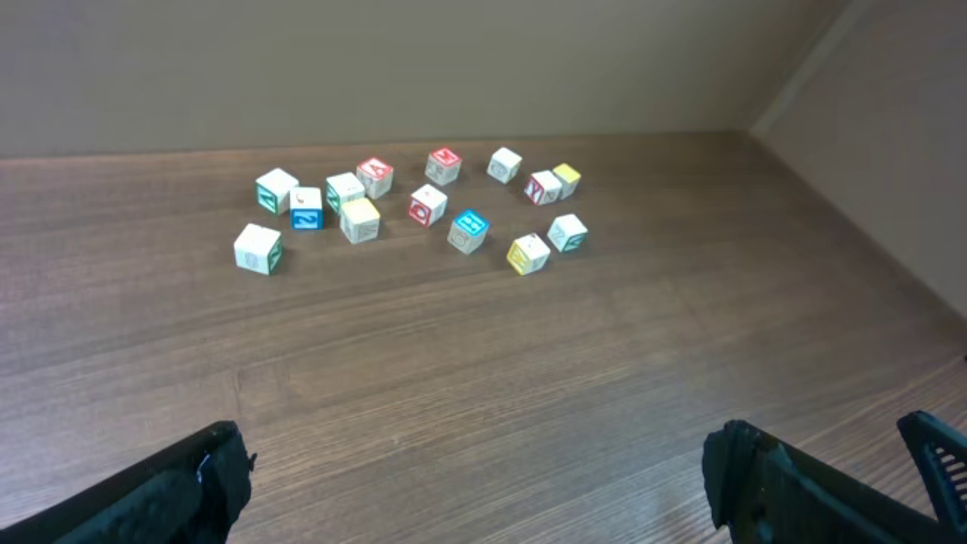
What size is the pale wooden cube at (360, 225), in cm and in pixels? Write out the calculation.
True span ≈ 4.1 cm
Edges: (353, 202), (366, 240)
Apparent span = √((366 − 353)² + (240 − 202)²) = 40 px
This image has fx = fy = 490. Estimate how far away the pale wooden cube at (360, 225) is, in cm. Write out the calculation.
Depth = focal length × true span ÷ apparent span = 490 × 4.1 ÷ 40 = 50.2 cm
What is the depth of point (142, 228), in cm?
45.0
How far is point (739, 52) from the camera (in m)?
0.79
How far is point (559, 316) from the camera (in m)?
0.52
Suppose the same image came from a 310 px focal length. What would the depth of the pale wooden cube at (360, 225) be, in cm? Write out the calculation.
Depth = focal length × true span ÷ apparent span = 310 × 4.1 ÷ 40 = 31.8 cm
